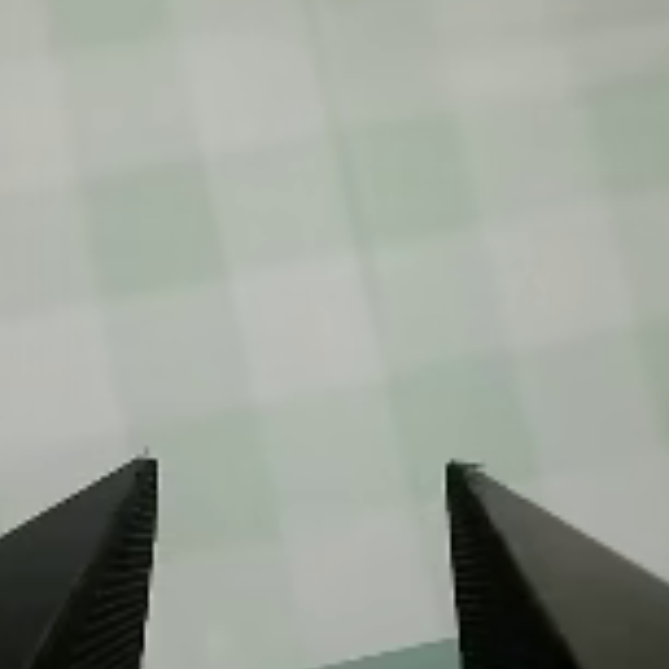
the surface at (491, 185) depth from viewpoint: 32 centimeters.
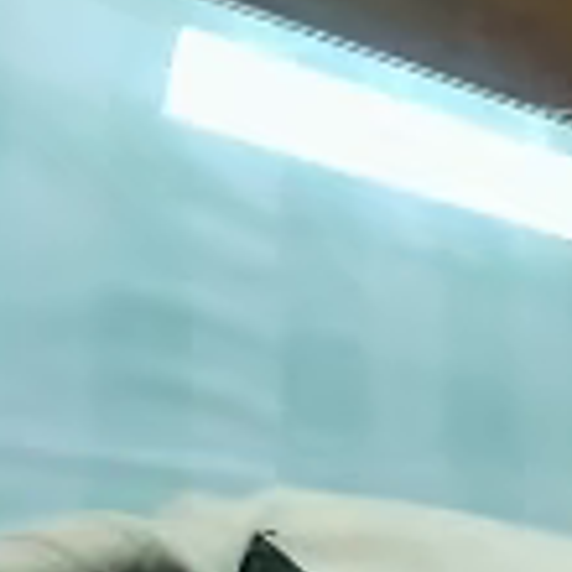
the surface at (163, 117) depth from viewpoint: 50 centimeters.
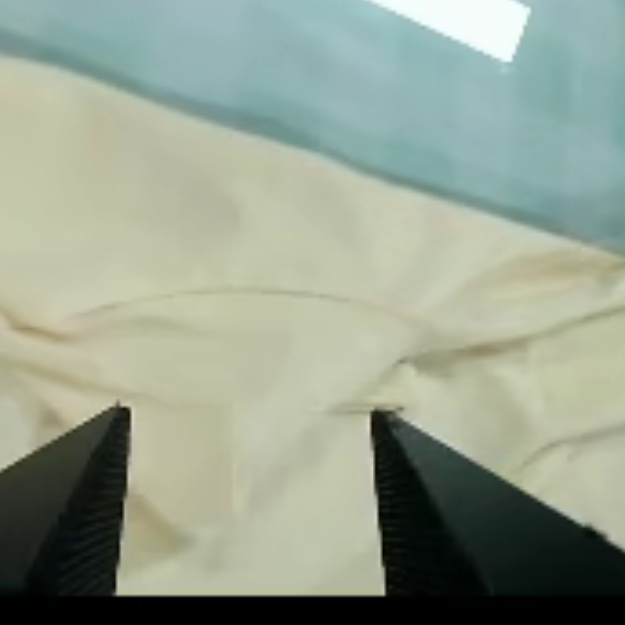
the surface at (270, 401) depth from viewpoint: 34 centimeters.
